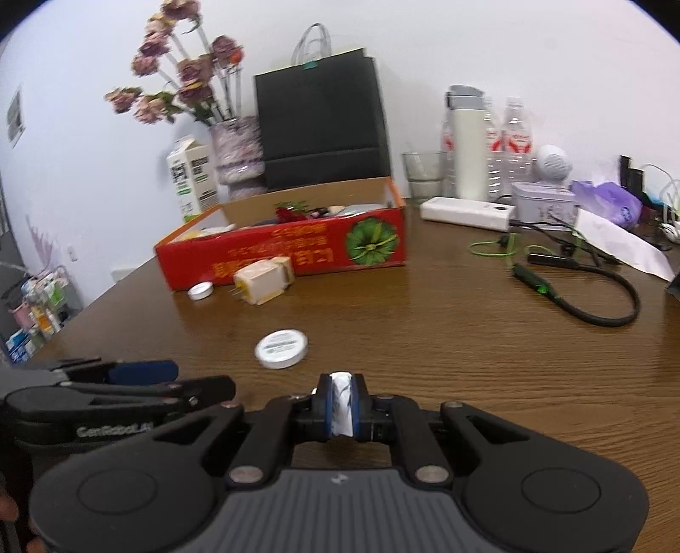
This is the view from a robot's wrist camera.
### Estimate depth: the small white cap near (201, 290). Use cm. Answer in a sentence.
The estimated depth of the small white cap near (201, 290) from the camera is 37.0 centimeters.

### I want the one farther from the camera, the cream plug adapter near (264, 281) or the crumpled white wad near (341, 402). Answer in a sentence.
As for the cream plug adapter near (264, 281) and the crumpled white wad near (341, 402), the farther away is the cream plug adapter.

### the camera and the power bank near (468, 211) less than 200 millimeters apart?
No.

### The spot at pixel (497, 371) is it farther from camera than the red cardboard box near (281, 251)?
No.

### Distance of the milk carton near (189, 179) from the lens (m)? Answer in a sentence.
The milk carton near (189, 179) sits 0.589 meters from the camera.

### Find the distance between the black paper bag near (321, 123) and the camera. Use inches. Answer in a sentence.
From the viewpoint of this photo, the black paper bag near (321, 123) is 21.1 inches away.

